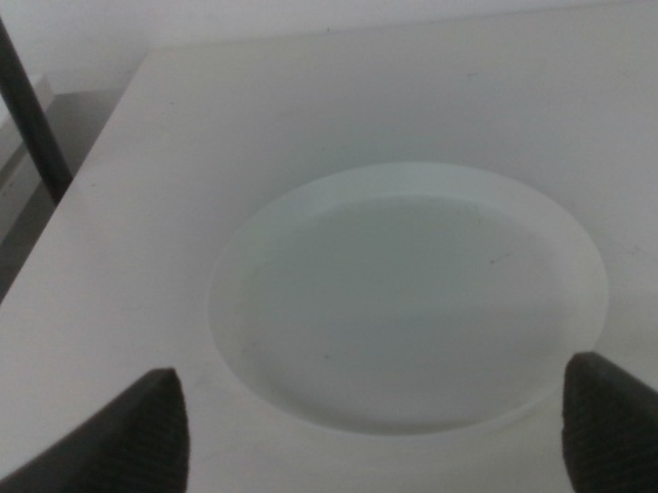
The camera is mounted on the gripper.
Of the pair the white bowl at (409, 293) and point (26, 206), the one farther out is point (26, 206).
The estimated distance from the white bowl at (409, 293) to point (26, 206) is 37.8 centimetres.
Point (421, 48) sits 55.4 centimetres from the camera.
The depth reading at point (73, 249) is 37.5 centimetres.
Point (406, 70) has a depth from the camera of 52.1 centimetres.
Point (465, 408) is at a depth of 24.8 centimetres.
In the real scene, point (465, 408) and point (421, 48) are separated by 39.1 centimetres, point to point.
